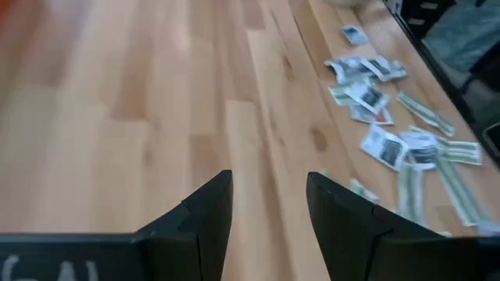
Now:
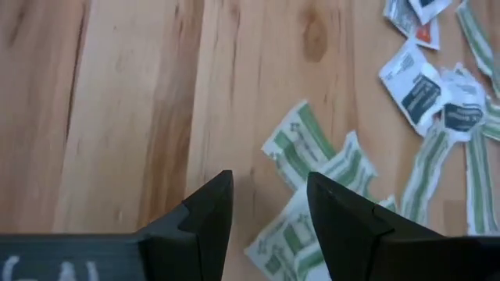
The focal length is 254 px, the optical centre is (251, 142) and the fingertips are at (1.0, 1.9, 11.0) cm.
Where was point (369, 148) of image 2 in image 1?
[368, 185]
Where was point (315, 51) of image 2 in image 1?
[322, 147]
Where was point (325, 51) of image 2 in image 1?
[327, 145]
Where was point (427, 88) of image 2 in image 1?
[393, 145]
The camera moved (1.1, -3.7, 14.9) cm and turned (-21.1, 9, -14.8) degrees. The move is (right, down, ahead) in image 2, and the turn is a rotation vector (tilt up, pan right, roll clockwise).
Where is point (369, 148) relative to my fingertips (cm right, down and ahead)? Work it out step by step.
In image 1: (368, 185)
Lens distortion: small
With the camera's turn undone = (368, 185) rotated by (21.1, -9, 14.8) degrees = (320, 113)
Shift in x = 320 - 369 = -49 px
Pixels from centre = 320 - 251 = 69 px
Depth = (focal length · move right - pixels from centre · move ahead) / shift = (254 · 1.1 - 69 · 14.9) / (-49) = (279.4 - 1028.1) / (-49) = -748.7 / (-49) = 15.3 cm
Right of the camera = (x - centre x) · depth / focal length = (369 - 251) · 15.3 / 254 = 7.1 cm
Down from the camera = (y - centre y) · depth / focal length = (148 - 142) · 15.3 / 254 = 0.4 cm
Offset = (right, down, depth) - fingertips = (7.1, 0.4, 15.3) - (1.0, 1.9, 11.0) = (6.1, -1.5, 4.3) cm
Between the fingers? no
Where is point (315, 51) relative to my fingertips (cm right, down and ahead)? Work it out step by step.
In image 1: (322, 147)
Lens distortion: small
With the camera's turn undone = (322, 147) rotated by (21.1, -9, 14.8) degrees = (292, 66)
Shift in x = 292 - 315 = -23 px
Pixels from centre = 292 - 251 = 41 px
Depth = (focal length · move right - pixels from centre · move ahead) / shift = (254 · 1.1 - 41 · 14.9) / (-23) = (279.4 - 610.9) / (-23) = -331.5 / (-23) = 14.4 cm
Right of the camera = (x - centre x) · depth / focal length = (315 - 251) · 14.4 / 254 = 3.6 cm
Down from the camera = (y - centre y) · depth / focal length = (51 - 142) · 14.4 / 254 = -5.2 cm
Offset = (right, down, depth) - fingertips = (3.6, -5.2, 14.4) - (1.0, 1.9, 11.0) = (2.6, -7.1, 3.4) cm
Between the fingers? no
